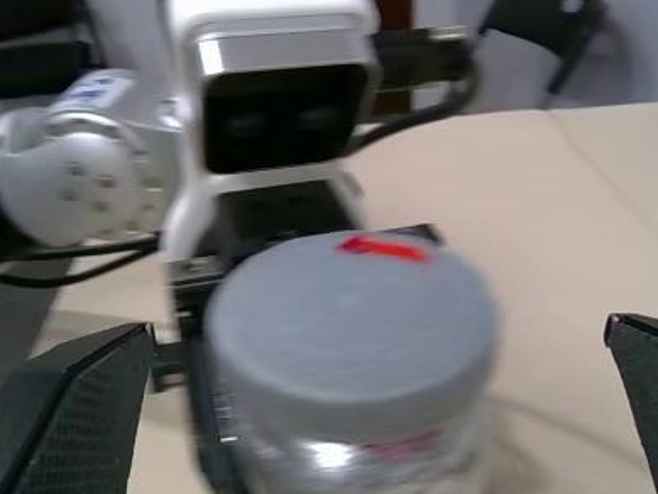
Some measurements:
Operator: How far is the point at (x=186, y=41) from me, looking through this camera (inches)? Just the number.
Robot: 6.2
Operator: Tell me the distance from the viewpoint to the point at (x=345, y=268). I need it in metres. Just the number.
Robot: 0.124
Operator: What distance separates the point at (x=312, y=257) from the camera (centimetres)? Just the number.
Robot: 12.8
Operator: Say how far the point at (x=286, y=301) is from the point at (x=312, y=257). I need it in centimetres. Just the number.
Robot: 1.4
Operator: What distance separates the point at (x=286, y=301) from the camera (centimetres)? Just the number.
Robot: 11.7
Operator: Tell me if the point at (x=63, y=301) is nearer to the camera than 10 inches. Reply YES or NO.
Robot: NO
